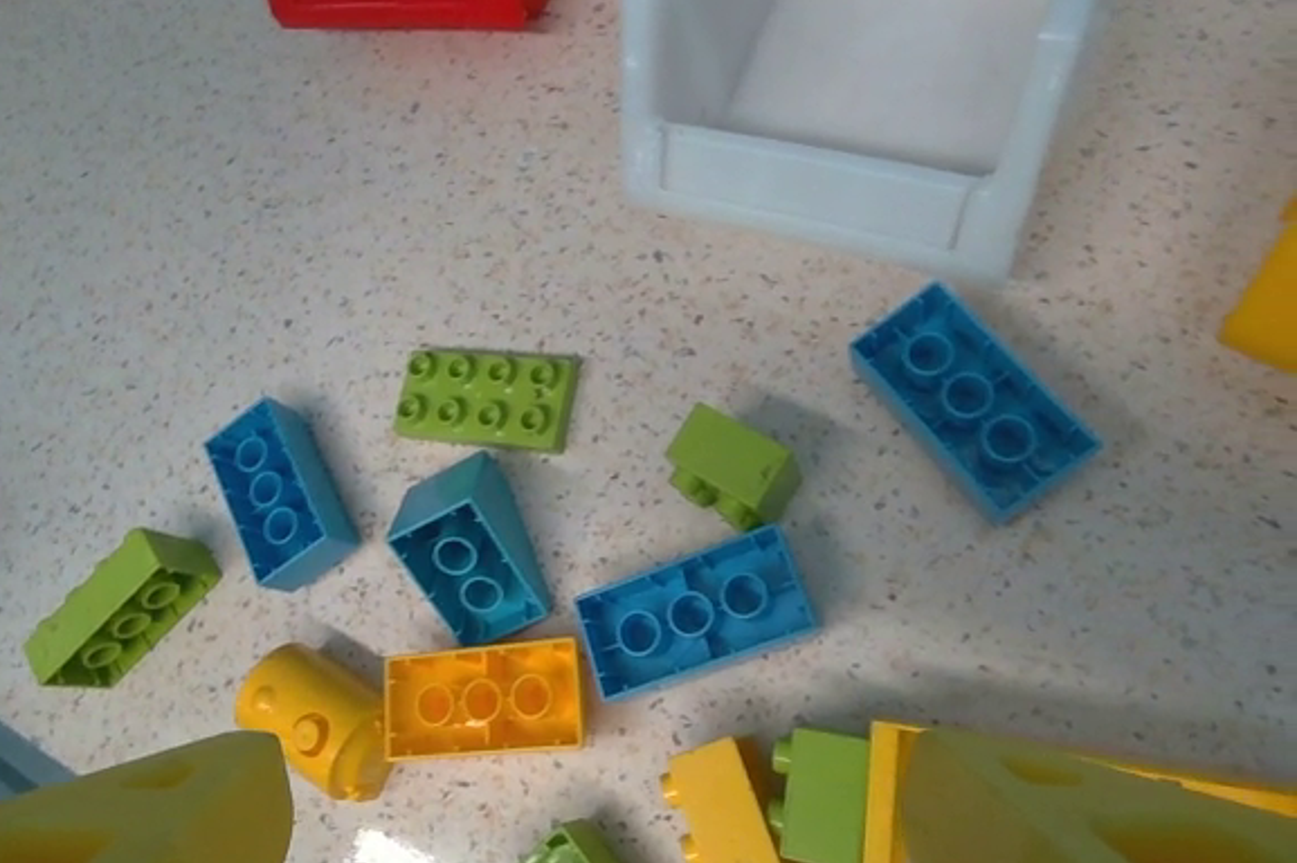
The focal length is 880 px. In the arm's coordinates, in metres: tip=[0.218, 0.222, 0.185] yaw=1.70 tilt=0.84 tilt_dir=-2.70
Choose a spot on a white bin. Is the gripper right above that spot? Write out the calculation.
White bin: pixel (871, 93)
Going straight down, the gripper lands at: (780, 761)
Offset right in the image ≈ 0.044 m
Offset up in the image ≈ 0.213 m
Image right, in the arm's axes = (cos(yaw), sin(yaw)) = (cos(1.70), sin(1.70)) = (-0.129, 0.992)
Image up, in the arm's axes = (-sin(yaw), cos(yaw)) = (-0.992, -0.129)
Move = offset right × image right + offset up × image up = 0.044 × (-0.129, 0.992) + 0.213 × (-0.992, -0.129) = (-0.217, 0.016) m
New position = tip + move = (0.218, 0.222) + (-0.217, 0.016) = (0.001, 0.238) m
Length of the move = √((-0.217)² + 0.016²) = 0.218 m
Lined up (within 0.02 m)? 0.218 ≥ 0.02, so no
